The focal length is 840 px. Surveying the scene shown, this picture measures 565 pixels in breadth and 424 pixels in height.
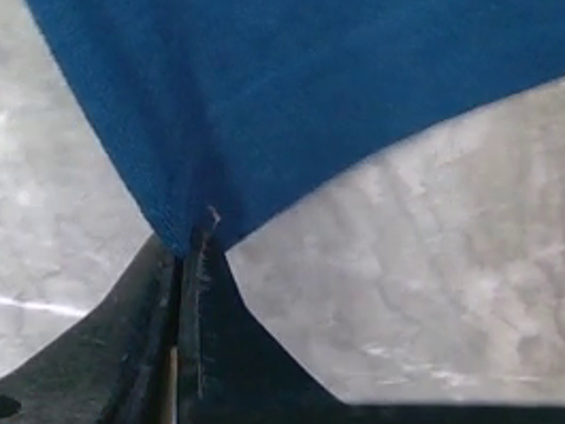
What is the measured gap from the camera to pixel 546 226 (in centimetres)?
18.2

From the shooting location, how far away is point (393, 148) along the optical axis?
0.172 m

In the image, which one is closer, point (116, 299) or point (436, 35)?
point (116, 299)

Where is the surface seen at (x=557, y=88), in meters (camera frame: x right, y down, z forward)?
(0.053, -0.024, 0.166)

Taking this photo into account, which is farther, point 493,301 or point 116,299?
point 493,301

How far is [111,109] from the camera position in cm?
16.0

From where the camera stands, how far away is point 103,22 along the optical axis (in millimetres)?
152

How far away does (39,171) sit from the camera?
0.566 feet

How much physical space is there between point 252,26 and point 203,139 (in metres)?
0.024

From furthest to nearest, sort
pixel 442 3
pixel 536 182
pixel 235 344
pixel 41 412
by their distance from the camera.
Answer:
pixel 536 182 → pixel 442 3 → pixel 235 344 → pixel 41 412

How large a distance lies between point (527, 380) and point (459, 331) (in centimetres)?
2.2

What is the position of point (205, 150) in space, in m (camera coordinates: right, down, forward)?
(-0.015, -0.012, 0.162)

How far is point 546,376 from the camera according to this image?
0.666 feet

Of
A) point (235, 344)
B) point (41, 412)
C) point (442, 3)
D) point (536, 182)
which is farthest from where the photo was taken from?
point (536, 182)

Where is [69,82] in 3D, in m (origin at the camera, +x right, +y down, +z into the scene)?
(-0.042, -0.026, 0.161)

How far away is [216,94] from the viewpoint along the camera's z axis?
159mm

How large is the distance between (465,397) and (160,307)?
119 mm

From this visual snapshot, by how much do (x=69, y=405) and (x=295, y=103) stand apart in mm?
96

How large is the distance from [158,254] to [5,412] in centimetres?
6.2

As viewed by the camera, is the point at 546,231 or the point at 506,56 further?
the point at 546,231

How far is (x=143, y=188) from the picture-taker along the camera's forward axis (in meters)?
0.164

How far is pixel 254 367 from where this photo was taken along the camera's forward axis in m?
0.089

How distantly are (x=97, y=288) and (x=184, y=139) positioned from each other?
0.047 meters
